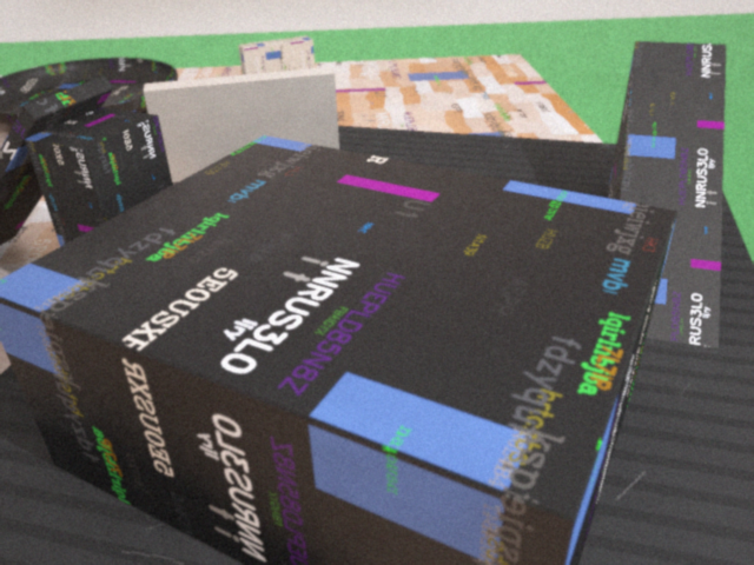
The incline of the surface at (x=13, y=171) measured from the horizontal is 43 degrees.
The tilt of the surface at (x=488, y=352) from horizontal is 0 degrees.
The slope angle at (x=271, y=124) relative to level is 90 degrees.
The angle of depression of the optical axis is 33 degrees.
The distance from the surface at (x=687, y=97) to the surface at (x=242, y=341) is 34.1 centimeters.
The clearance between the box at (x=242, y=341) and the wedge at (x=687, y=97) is 3.2 centimeters.
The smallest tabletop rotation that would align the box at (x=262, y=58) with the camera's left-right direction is 25 degrees.
